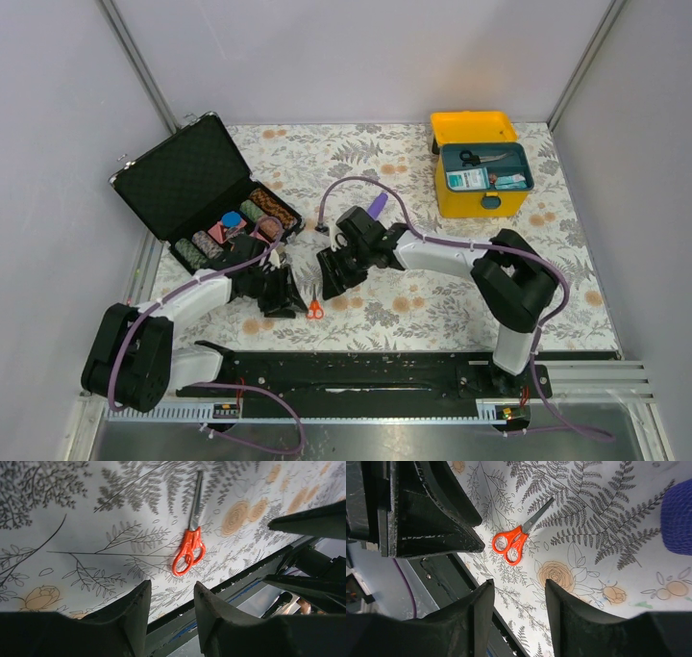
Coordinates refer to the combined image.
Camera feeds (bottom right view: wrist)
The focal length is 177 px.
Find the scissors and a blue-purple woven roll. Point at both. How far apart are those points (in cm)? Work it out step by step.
Scissors: pixel (511, 542), depth ≈ 20.0 cm
Blue-purple woven roll: pixel (678, 518), depth ≈ 8.8 cm
Offset in the image plane ≈ 9.0 cm
Depth offset = 20.0 - 8.8 = 11.2 cm
Total distance = √(offset in the image plane² + depth offset²) = √(9.0² + 11.2²) = 14.4 cm
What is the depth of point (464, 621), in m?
0.072
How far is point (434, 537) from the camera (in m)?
0.155
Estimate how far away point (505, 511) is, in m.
0.194
